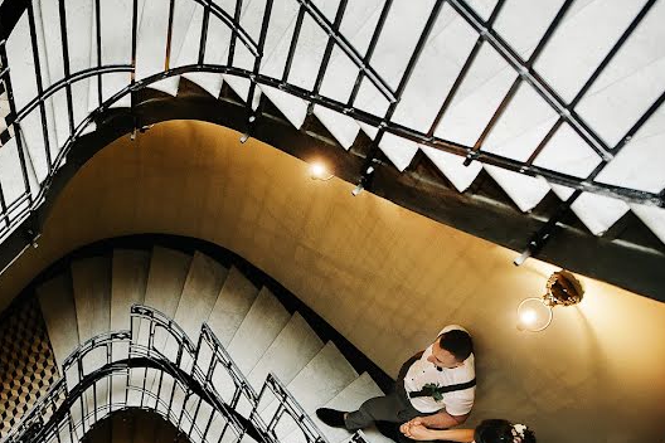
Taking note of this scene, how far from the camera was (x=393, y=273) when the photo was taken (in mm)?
5113

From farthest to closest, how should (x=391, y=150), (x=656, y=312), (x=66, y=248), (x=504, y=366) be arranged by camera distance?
(x=66, y=248)
(x=504, y=366)
(x=656, y=312)
(x=391, y=150)

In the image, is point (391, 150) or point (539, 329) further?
point (539, 329)

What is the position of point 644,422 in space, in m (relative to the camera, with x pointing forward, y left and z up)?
(4.39, -1.92, -1.25)

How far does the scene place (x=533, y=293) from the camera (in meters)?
4.44

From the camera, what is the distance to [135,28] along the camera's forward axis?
321cm

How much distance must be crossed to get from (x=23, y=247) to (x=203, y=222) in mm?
2561

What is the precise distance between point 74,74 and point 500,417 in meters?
3.85

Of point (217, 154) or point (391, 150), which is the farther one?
point (217, 154)

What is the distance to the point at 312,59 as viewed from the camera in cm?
347

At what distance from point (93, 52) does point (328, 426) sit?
3.32m

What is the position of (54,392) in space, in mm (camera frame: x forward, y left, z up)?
(4880, 2104, -1294)

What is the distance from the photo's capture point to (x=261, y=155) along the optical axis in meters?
5.06

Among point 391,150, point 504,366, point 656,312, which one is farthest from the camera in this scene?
point 504,366

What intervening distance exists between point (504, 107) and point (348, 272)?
9.37 feet

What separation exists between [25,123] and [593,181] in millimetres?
2759

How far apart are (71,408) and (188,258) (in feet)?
5.57

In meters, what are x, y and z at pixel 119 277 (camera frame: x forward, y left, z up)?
(6.14, 2.00, -0.52)

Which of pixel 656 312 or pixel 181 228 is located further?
pixel 181 228

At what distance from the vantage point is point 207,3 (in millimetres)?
3129

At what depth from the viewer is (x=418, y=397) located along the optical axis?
452 cm

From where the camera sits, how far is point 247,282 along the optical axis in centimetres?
608

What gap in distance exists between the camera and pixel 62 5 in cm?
285
